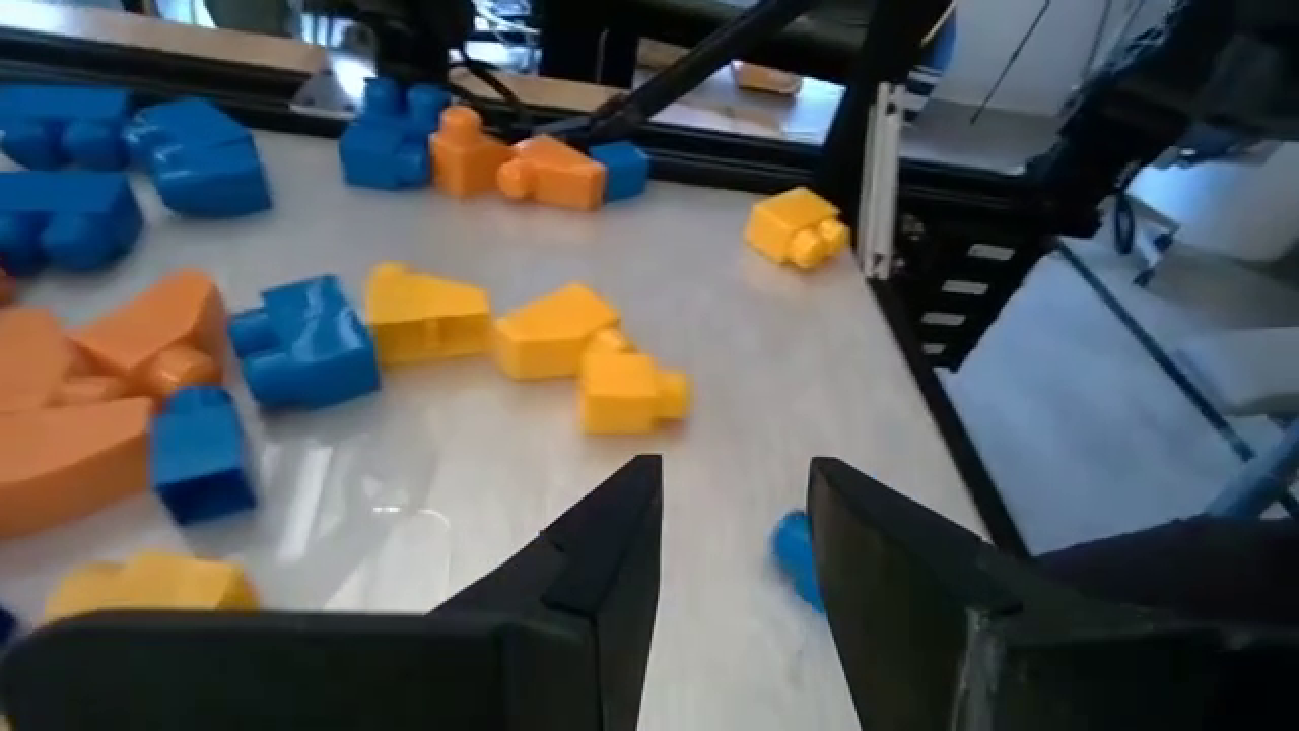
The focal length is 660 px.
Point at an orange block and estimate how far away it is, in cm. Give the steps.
Pixel: (553, 175)
Opposite edges: (505, 163), (605, 180)
Size in the image = sqrt((605 - 505)**2 + (180 - 163)**2) = 101 px
Real size ~ 7.3 cm
Distance = focal length * real size / size in the image = 660 * 7.3 / 101 = 47.7 cm
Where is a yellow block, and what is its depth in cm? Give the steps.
Pixel: (427, 311)
Opposite edges: (368, 313), (490, 313)
Size in the image = 490 - 368 = 122 px
Real size ~ 6.2 cm
Distance = focal length * real size / size in the image = 660 * 6.2 / 122 = 33.5 cm
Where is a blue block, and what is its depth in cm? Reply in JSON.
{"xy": [299, 338], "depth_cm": 31.8}
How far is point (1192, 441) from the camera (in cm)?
172.8
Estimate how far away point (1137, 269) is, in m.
2.340
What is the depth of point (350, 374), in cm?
32.4
